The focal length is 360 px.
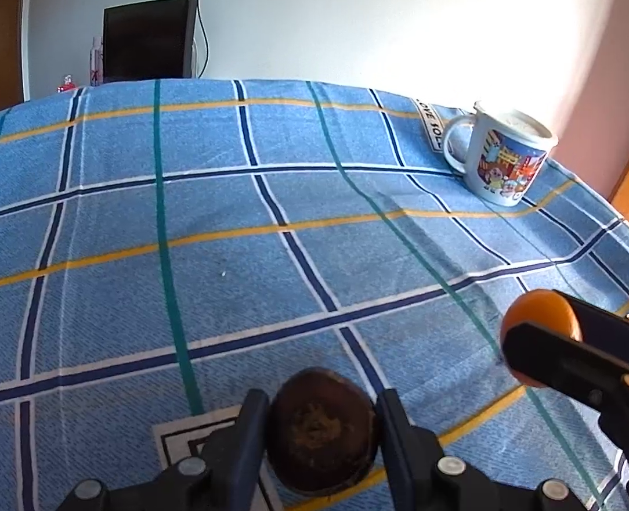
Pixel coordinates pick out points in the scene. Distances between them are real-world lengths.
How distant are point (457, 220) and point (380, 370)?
0.606ft

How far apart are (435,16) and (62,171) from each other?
1106 mm

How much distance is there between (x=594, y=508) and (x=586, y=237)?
29.7cm

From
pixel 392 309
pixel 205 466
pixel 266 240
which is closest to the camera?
pixel 205 466

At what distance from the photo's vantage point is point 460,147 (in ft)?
1.253

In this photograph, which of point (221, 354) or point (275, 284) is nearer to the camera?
point (221, 354)

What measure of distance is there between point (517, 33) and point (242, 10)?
1.024m

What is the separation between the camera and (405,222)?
260mm

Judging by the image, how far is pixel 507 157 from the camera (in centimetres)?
31.3

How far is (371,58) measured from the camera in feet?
3.488

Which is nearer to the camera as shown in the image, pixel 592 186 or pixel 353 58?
pixel 592 186

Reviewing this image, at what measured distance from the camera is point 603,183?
762mm

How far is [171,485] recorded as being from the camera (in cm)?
6.2

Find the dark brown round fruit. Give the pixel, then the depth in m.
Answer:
(322, 448), 0.092 m

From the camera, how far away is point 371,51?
1.052 meters

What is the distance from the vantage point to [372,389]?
0.478 ft

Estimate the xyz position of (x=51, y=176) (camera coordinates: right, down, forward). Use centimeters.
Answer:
(-20.2, -7.0, 21.6)

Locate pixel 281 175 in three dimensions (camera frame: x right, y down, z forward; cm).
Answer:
(-2.7, -6.5, 28.4)
